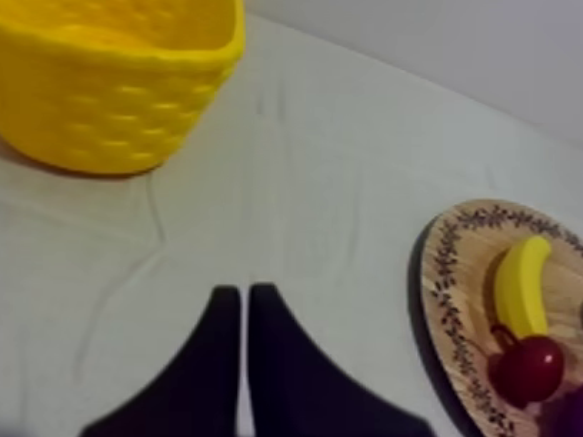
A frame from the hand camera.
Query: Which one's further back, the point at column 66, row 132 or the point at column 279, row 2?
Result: point at column 279, row 2
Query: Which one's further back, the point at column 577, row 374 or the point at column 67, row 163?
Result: point at column 577, row 374
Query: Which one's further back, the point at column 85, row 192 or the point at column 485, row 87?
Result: point at column 485, row 87
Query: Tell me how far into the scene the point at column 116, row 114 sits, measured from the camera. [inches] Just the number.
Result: 13.3
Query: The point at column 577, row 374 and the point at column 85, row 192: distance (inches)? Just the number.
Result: 17.1
